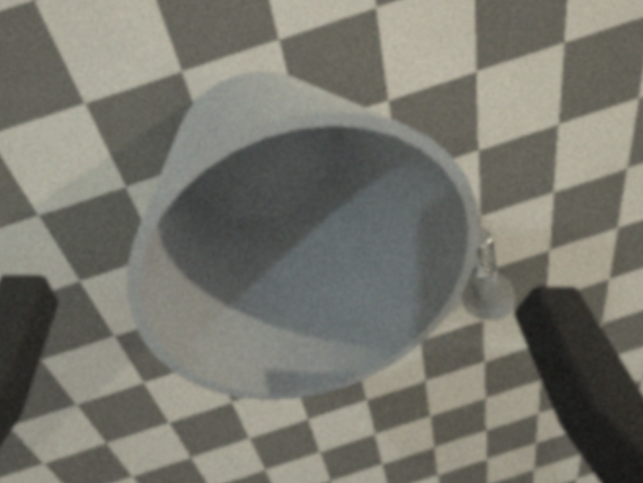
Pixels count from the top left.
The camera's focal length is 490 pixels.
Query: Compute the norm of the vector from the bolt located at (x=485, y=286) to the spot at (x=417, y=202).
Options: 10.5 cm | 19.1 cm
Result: 10.5 cm
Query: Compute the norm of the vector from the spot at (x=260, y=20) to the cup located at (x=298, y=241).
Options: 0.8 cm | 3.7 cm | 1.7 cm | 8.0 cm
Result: 8.0 cm
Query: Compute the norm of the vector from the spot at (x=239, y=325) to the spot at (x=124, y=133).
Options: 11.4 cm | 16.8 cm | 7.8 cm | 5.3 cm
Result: 7.8 cm
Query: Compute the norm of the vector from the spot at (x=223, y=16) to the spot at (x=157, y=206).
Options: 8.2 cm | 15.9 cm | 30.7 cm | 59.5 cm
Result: 8.2 cm
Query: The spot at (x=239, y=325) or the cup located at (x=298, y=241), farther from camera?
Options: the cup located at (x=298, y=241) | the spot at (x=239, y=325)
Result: the cup located at (x=298, y=241)
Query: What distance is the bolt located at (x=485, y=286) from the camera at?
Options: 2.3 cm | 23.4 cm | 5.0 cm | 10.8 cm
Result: 23.4 cm
